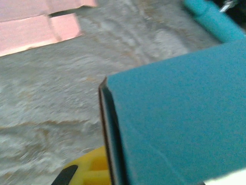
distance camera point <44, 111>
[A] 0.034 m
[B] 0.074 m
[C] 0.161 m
C
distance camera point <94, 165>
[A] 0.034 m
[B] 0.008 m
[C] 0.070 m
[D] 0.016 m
C
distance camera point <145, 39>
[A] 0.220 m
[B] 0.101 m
A
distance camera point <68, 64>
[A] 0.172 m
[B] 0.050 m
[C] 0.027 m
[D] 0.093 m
A
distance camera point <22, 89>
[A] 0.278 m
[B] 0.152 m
B
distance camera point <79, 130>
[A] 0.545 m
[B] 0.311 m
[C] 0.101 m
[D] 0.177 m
D
